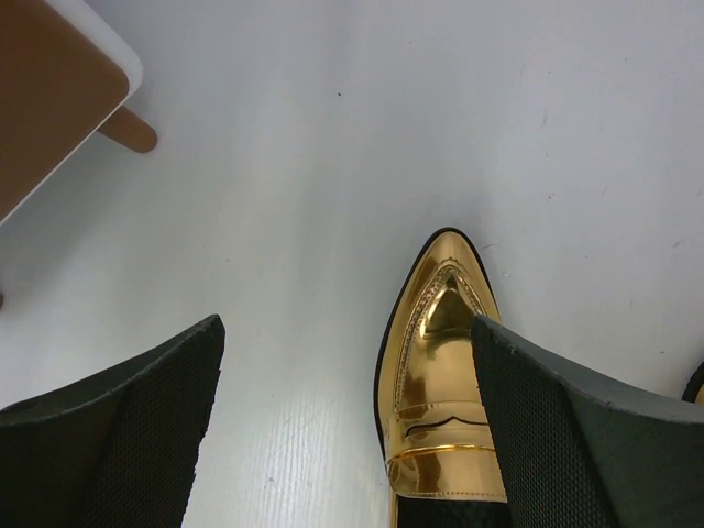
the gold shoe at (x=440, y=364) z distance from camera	28.6 cm
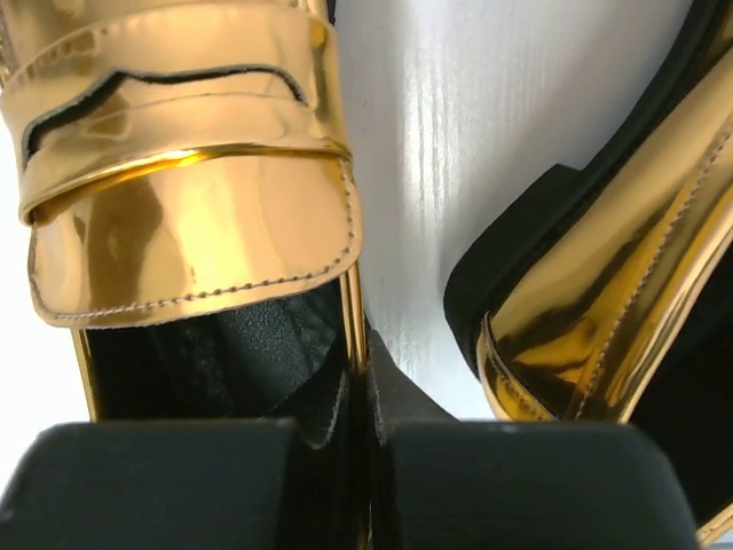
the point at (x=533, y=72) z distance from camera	14.8 cm
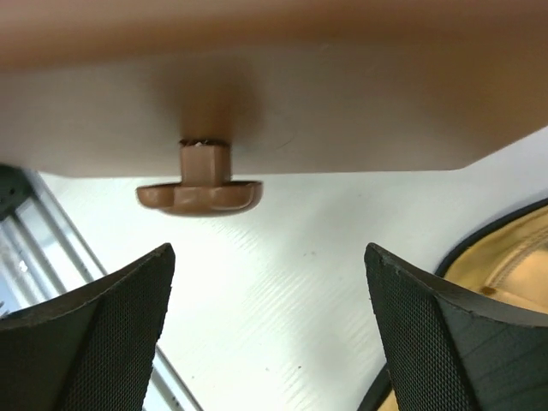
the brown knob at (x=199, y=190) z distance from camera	14.6 cm
